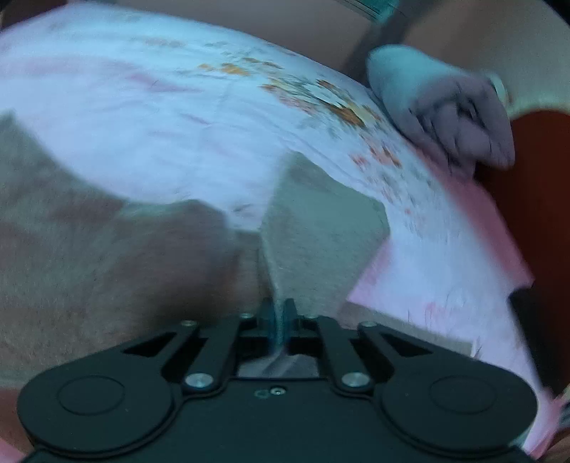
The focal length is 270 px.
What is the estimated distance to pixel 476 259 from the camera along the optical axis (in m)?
0.426

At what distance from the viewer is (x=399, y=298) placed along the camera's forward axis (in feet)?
0.788

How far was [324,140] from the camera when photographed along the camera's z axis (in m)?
0.381

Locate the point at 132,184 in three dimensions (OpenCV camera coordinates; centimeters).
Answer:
(-12.1, -4.7, 18.2)

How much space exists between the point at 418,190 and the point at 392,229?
21.0 cm

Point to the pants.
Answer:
(143,266)

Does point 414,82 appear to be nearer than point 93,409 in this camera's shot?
No

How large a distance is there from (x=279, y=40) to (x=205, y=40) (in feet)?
3.079

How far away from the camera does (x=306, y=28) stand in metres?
1.159

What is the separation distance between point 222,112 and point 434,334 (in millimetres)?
360

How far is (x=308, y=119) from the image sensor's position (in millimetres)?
412

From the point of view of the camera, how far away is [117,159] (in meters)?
0.188

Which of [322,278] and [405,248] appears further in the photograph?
[405,248]

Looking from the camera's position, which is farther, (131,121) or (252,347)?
(131,121)

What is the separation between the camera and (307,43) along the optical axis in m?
1.237

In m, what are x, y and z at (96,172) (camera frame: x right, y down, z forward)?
(-0.153, -0.059, 0.170)

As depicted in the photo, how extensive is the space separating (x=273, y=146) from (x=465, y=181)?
2.852 ft

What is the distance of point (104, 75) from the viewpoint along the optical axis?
0.850 ft
